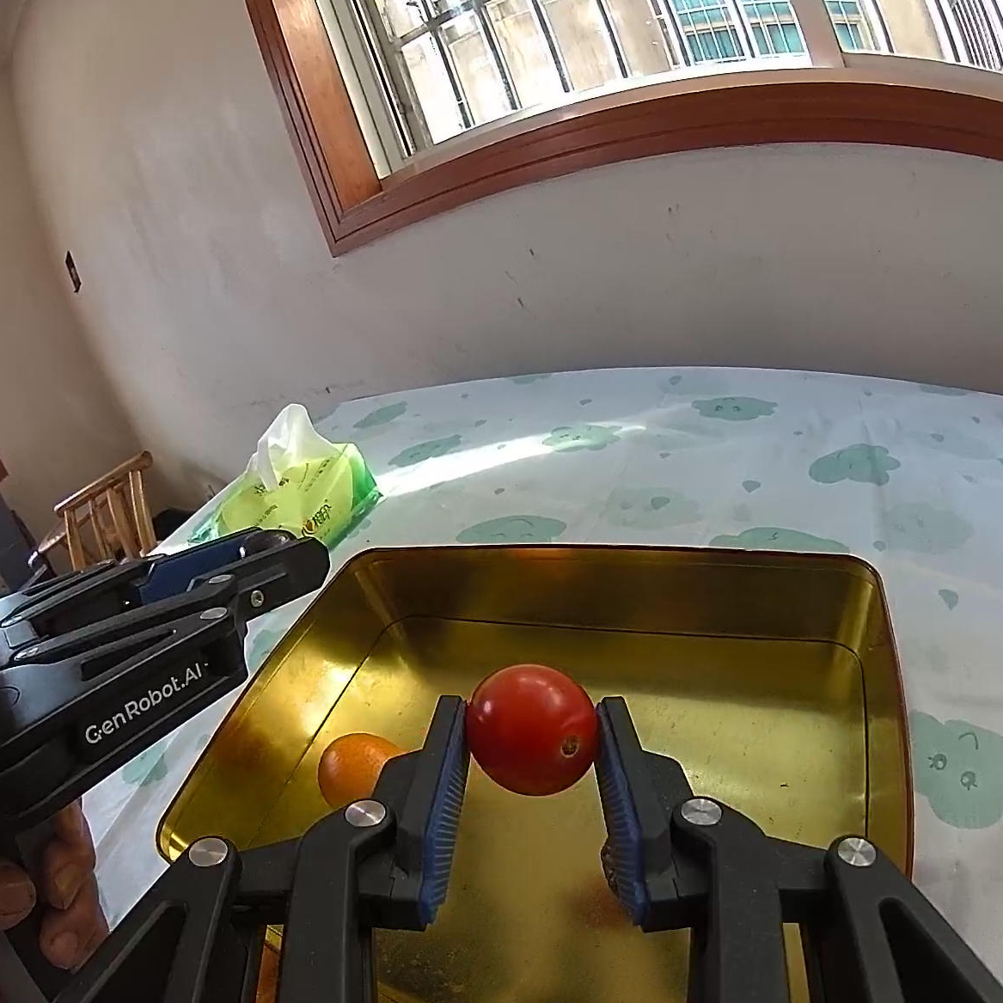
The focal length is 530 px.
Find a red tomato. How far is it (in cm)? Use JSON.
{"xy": [529, 720], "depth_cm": 10.4}
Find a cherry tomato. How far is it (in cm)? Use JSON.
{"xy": [348, 767], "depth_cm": 17.7}
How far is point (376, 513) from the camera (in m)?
0.394
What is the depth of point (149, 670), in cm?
8.7
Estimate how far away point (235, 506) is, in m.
0.330
